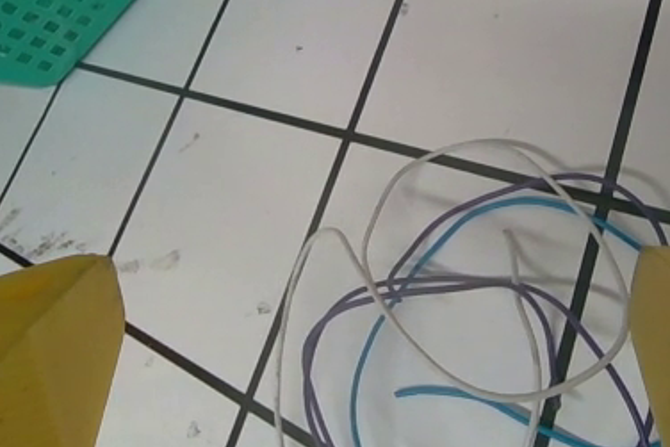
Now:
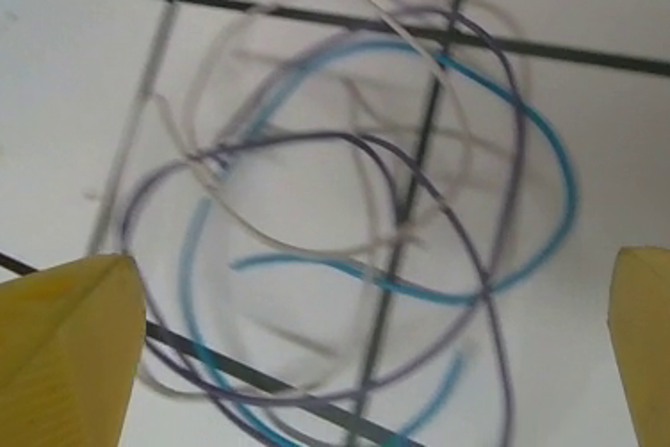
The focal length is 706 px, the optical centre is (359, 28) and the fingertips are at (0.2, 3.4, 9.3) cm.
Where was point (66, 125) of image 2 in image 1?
[244, 241]
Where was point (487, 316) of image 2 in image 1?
out of view
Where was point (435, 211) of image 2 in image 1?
[598, 367]
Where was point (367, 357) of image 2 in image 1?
out of view
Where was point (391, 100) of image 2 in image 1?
[548, 253]
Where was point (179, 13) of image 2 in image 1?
[349, 151]
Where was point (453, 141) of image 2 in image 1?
[610, 300]
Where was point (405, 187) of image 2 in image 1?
[560, 336]
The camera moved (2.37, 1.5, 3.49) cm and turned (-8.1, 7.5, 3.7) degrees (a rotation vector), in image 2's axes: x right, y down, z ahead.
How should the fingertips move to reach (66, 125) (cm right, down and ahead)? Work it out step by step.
Same point in image 1: (244, 241)
Lens distortion: small
Corrected for the turn = (244, 241) rotated by (8.1, -7.5, -3.7) degrees = (163, 150)
Disparity in x = 163 - 66 = 97 px
Pixels from centre = 163 - 359 = -196 px
Depth = (focal length × move right - pixels from centre × move ahead) / disparity = (706 × 2.37 - (-196) × 3.49) / 97 = (1673.22 - (-684.04)) / 97 = 2357.26 / 97 = 24.3 cm
Right of the camera = (x - centre x) × depth / focal length = (66 - 359) × 24.3 / 706 = -10.1 cm
Down from the camera = (y - centre y) × depth / focal length = (125 - 28) × 24.3 / 706 = 3.3 cm
From the fingertips = (right, down, depth) - fingertips = (-10.1, 3.3, 24.3) - (0.2, 3.4, 9.3) = (-10.3, -0.1, 15.0) cm
Between the fingers? no
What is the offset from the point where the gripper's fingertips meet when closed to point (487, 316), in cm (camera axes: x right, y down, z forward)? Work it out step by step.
Same point in image 1: out of view, so can't triangulate
Depth by eye ≈ 16.6 cm
Right of the camera = (x - centre x) × depth / focal length = (487 - 359) × 16.6 / 706 = 3.0 cm
Down from the camera = (y - centre y) × depth / focal length = (316 - 28) × 16.6 / 706 = 6.8 cm
From the fingertips = (right, down, depth) - fingertips = (3.0, 6.8, 16.6) - (0.2, 3.4, 9.3) = (2.8, 3.4, 7.3) cm
Between the fingers? no
